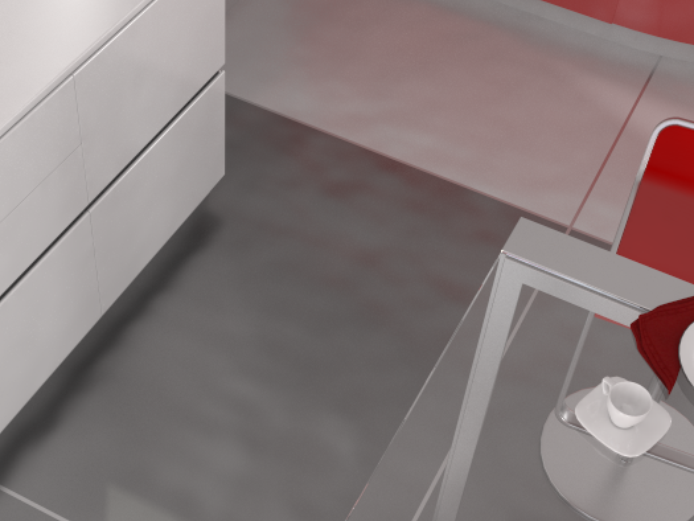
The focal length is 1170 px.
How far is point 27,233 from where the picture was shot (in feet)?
7.99

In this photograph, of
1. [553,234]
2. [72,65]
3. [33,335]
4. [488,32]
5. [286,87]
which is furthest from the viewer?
[488,32]

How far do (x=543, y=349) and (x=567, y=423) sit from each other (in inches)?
5.4

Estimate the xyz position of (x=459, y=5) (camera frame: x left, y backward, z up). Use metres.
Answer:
(-0.39, -4.11, 0.89)

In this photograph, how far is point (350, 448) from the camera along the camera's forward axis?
9.26ft

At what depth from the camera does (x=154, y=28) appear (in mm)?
2599

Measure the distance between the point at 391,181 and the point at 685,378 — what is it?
5.89 feet

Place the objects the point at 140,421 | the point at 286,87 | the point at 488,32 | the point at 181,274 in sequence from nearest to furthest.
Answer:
1. the point at 140,421
2. the point at 181,274
3. the point at 286,87
4. the point at 488,32

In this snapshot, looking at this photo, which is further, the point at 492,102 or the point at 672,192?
the point at 492,102

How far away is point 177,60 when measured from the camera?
276cm

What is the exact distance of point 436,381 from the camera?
1.72 m

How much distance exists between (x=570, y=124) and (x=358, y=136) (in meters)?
0.68

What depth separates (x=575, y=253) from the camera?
1927 millimetres

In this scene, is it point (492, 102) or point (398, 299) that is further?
point (492, 102)

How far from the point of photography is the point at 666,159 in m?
2.44

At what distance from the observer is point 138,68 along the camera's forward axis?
8.54 ft

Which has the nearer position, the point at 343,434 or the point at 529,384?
the point at 529,384

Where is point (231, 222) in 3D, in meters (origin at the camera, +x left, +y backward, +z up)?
(0.32, -3.31, 0.11)

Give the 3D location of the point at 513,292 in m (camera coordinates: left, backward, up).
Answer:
(-0.26, -1.86, -0.05)

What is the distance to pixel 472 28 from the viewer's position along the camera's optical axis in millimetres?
4025

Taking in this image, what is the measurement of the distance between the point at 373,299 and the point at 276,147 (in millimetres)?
652

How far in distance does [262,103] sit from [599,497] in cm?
230

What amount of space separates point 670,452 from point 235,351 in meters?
1.52
